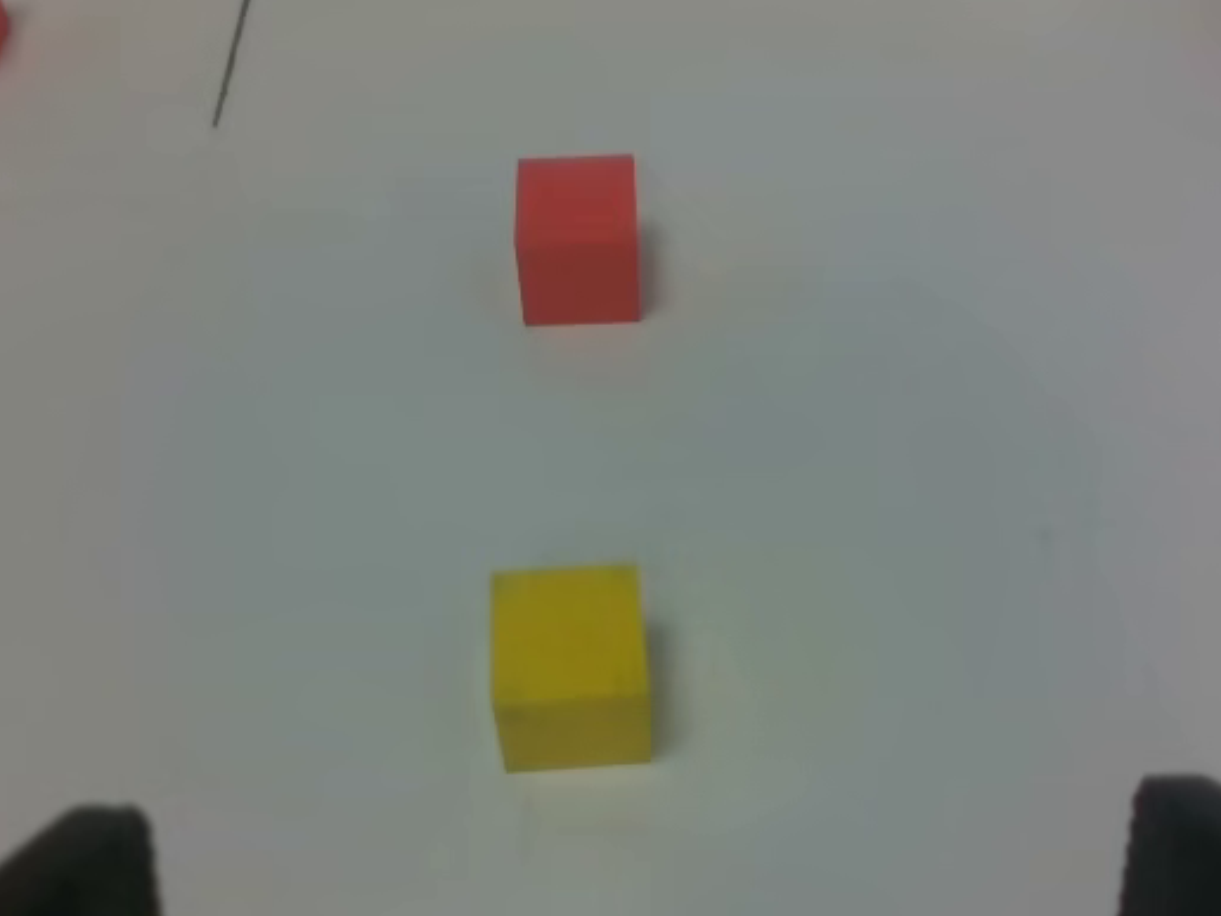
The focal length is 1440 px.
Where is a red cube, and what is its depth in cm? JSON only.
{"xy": [578, 202], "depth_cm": 47.2}
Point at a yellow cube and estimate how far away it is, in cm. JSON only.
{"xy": [571, 708], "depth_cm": 37.1}
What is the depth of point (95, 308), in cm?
51.5
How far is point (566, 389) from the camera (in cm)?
48.2
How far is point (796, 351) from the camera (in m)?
0.488
